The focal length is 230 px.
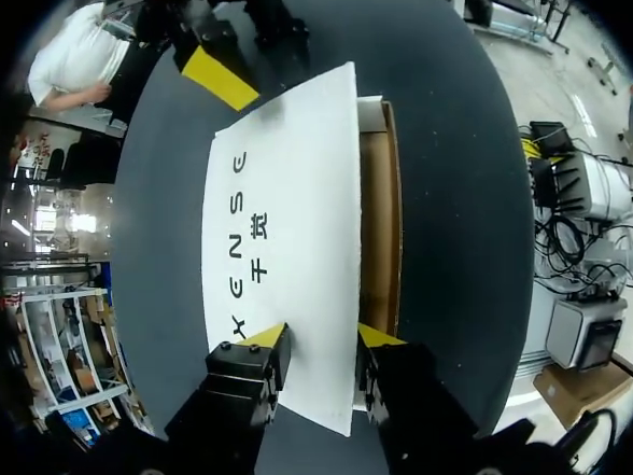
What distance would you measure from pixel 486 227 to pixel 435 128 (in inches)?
3.32

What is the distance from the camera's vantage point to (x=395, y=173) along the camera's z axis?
150 millimetres

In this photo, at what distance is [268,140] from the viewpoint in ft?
0.43

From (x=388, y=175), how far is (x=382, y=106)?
0.05 m

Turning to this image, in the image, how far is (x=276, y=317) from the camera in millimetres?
122

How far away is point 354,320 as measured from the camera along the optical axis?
9.4 centimetres

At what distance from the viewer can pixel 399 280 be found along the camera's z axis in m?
0.15

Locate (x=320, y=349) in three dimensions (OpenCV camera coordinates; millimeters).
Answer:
(2, 56, 104)

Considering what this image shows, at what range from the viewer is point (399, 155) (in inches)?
6.09

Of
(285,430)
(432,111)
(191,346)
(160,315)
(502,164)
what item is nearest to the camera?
(502,164)

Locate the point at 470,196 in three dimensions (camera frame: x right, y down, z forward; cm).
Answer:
(11.1, -3.1, 13.4)

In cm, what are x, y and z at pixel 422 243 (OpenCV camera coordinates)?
(7.4, 0.4, 14.7)

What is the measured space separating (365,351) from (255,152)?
132 millimetres

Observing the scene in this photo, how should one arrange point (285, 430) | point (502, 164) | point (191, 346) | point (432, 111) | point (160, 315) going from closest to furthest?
1. point (502, 164)
2. point (432, 111)
3. point (285, 430)
4. point (191, 346)
5. point (160, 315)

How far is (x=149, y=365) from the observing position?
0.979 ft

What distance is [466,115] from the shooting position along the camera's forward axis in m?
0.14

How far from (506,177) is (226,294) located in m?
0.23

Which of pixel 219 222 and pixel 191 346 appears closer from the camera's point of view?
pixel 219 222

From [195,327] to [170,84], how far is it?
45.5 centimetres

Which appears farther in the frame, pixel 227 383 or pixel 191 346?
pixel 191 346

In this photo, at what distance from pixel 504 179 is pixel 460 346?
0.13 metres

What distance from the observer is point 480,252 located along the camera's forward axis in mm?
130

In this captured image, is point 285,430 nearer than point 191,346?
Yes
